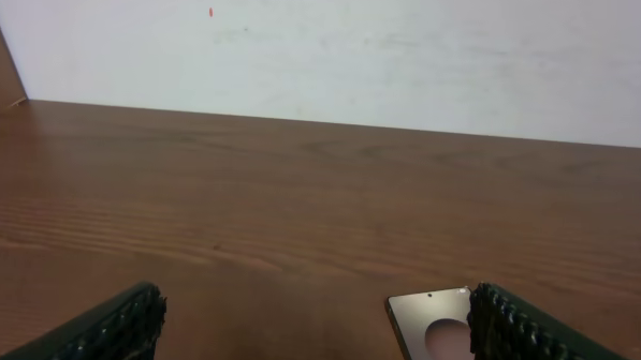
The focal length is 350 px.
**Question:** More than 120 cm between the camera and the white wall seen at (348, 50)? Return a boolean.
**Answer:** False

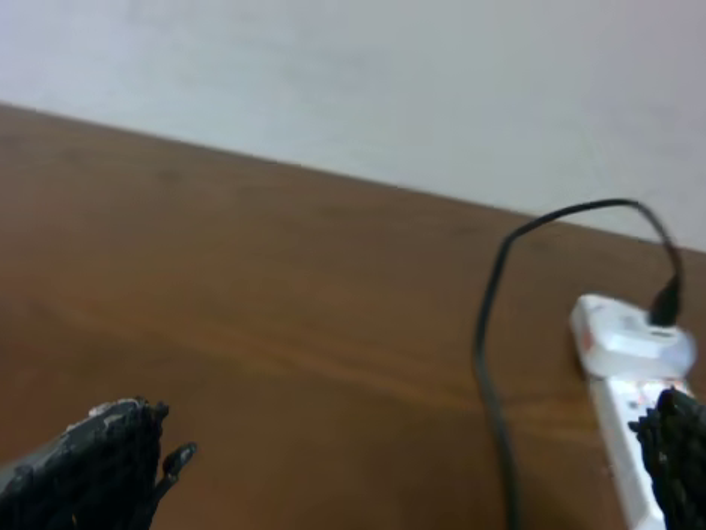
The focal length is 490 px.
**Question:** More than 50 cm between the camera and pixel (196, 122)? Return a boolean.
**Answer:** True

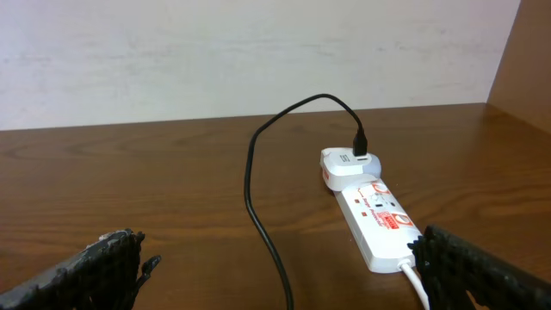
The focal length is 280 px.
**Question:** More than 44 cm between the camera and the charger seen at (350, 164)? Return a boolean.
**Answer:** False

